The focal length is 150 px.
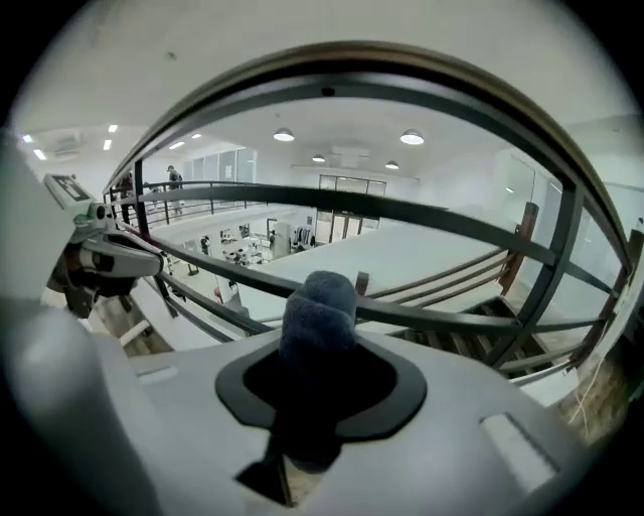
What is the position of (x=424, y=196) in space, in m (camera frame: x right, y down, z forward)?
(3.894, -2.285, 5.166)

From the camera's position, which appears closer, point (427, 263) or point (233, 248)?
point (427, 263)

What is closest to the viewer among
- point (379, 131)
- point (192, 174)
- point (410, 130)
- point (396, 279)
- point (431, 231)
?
point (431, 231)

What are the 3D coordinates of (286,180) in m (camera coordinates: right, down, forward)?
(-1.899, -3.601, 6.953)

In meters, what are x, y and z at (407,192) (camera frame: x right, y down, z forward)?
(3.939, -2.938, 6.525)

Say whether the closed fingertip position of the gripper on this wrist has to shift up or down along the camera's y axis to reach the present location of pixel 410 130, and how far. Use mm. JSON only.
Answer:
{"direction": "up", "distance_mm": 2546}

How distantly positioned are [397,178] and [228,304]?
28.561 feet

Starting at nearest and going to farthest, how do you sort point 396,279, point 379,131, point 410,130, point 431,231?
point 431,231 < point 396,279 < point 410,130 < point 379,131

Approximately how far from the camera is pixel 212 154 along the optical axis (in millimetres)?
4924

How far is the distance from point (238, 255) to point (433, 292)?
17.445 feet

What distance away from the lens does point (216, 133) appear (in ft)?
8.925

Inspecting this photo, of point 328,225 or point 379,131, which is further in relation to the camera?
point 328,225

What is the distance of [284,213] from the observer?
6.806m

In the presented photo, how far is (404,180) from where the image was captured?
6423 millimetres

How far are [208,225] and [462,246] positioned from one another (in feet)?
15.597

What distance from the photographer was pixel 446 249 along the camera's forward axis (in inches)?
56.57

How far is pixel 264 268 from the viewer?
224.3 centimetres

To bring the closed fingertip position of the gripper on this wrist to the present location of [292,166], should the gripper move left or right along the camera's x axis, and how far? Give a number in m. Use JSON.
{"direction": "left", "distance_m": 1.641}

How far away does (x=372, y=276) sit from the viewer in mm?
1780

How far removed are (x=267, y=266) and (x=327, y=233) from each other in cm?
653.2

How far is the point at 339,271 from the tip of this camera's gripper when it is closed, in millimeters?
1803

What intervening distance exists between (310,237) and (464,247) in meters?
7.383

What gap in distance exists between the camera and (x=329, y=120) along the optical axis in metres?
3.873

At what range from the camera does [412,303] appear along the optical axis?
170.8 centimetres

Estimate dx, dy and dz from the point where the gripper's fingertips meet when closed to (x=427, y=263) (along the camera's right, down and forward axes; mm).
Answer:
(1170, 53, 1439)

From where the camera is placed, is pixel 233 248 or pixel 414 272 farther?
pixel 233 248

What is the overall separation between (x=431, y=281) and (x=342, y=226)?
6.892 metres
